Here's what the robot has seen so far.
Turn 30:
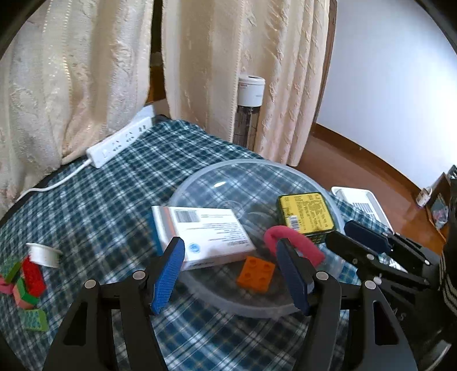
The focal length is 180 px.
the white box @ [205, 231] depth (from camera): 177 mm
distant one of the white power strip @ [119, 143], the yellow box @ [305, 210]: the white power strip
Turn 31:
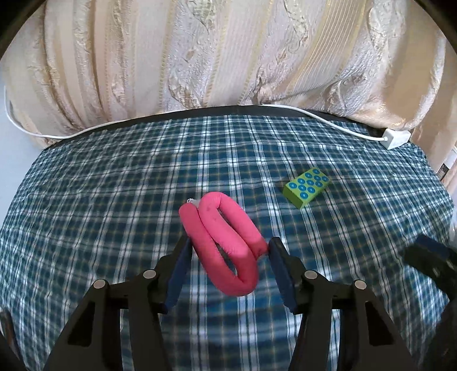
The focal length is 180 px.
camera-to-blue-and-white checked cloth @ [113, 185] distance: 206 mm
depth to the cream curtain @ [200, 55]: 259 mm
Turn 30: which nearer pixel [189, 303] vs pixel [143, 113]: pixel [189, 303]
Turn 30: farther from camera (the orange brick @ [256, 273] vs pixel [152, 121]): pixel [152, 121]
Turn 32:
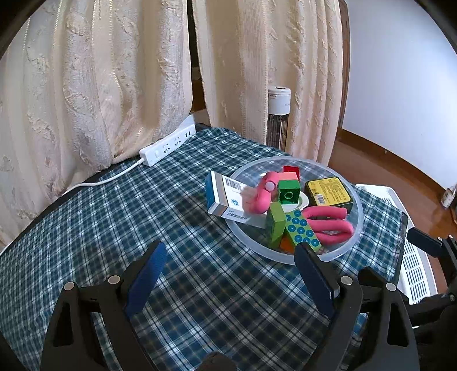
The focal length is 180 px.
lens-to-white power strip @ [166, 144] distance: 439 mm
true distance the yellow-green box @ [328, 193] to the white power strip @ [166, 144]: 391 mm
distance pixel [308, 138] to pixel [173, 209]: 1174 mm
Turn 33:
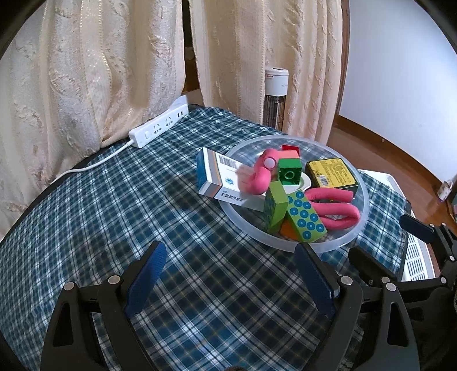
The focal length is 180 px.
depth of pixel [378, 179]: 447 mm
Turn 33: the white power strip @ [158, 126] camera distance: 401 mm
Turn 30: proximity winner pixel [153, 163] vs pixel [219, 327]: pixel [219, 327]
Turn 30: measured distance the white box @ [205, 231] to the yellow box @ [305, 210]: 124 mm
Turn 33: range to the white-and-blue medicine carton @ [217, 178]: 184 mm
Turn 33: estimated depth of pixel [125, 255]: 190 mm
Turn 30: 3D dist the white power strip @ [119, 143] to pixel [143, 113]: 133 mm
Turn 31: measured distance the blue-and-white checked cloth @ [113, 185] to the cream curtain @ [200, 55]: 264 mm
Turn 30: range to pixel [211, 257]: 154 mm
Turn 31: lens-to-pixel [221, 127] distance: 294 mm
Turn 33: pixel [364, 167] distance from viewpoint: 1459 mm
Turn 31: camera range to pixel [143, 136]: 287 mm
